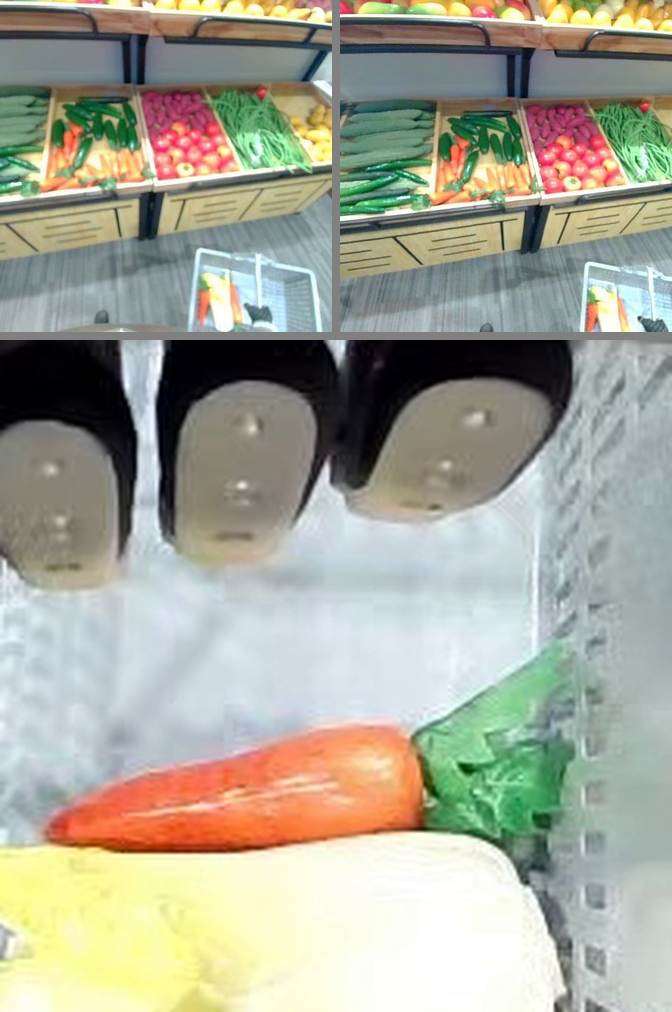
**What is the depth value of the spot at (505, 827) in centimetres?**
29.3 centimeters.

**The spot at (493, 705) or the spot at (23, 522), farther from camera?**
The spot at (493, 705).

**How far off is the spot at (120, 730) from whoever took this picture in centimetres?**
34.2 centimeters.

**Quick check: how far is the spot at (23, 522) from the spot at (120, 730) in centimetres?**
25.4 centimeters.

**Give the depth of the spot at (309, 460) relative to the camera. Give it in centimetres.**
9.6 centimeters.

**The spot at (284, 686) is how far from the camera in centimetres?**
34.9 centimeters.

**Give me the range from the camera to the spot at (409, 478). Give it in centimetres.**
10.3 centimeters.

